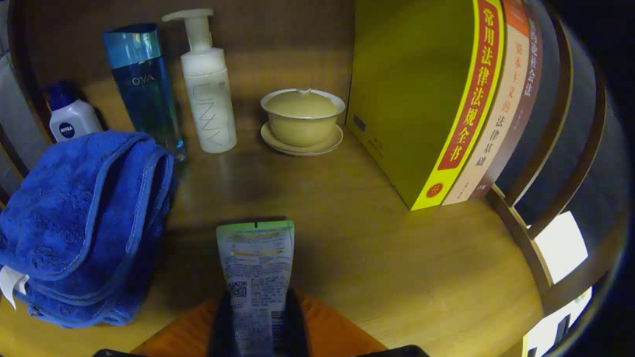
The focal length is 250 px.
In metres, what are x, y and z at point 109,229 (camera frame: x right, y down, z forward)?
(-0.123, 0.034, 0.112)

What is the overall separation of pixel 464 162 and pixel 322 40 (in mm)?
203

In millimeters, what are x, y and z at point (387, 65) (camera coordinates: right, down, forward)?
(73, -122, 215)

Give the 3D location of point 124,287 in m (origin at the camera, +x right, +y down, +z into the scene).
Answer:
(-0.111, 0.074, 0.106)

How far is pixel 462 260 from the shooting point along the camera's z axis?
0.613 ft

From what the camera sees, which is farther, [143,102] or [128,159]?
[143,102]

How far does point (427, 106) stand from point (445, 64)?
0.044m

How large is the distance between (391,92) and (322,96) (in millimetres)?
73

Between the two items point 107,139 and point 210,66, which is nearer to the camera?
point 107,139

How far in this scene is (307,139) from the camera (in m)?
0.253

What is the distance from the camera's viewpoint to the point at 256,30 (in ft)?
0.733

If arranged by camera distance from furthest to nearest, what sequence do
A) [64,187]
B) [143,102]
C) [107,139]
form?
[143,102] → [107,139] → [64,187]

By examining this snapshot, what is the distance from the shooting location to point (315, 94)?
0.250 metres

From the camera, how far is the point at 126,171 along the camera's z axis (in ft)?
0.429

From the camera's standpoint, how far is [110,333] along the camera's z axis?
0.321 feet

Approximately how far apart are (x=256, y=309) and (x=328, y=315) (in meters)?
0.039

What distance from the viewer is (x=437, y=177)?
0.202 metres

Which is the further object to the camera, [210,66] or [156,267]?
[210,66]

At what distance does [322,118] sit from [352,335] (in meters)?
0.201

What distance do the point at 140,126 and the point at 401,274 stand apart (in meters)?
0.275

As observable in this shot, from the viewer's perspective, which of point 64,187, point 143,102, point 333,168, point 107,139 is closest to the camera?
point 64,187

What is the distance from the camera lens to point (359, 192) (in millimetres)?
242

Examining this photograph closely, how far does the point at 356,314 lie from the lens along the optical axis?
146 millimetres
